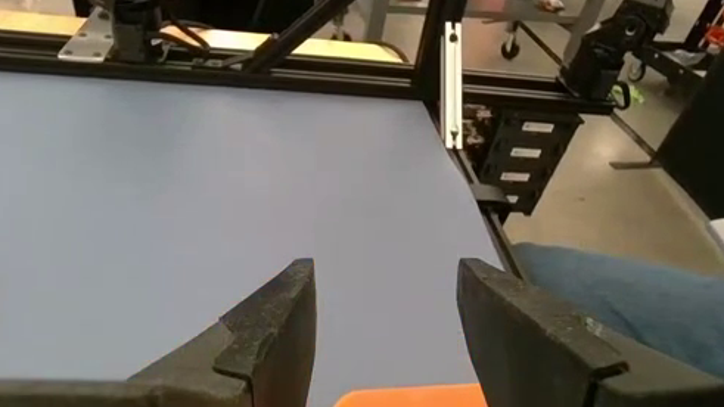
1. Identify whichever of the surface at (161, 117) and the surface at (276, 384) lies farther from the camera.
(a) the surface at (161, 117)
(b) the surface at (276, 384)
a
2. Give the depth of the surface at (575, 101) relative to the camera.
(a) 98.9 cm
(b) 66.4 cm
b
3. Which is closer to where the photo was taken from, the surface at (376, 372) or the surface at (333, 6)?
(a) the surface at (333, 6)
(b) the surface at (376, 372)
b
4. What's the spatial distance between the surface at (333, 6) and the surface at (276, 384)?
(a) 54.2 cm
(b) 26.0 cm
a
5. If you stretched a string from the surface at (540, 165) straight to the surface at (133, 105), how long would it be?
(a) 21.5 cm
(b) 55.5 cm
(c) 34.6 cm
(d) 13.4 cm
b
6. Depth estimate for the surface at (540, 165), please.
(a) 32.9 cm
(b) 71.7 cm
b
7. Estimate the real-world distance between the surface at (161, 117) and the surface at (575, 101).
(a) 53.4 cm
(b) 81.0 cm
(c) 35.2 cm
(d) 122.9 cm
a
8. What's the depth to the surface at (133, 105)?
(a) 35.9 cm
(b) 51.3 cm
b
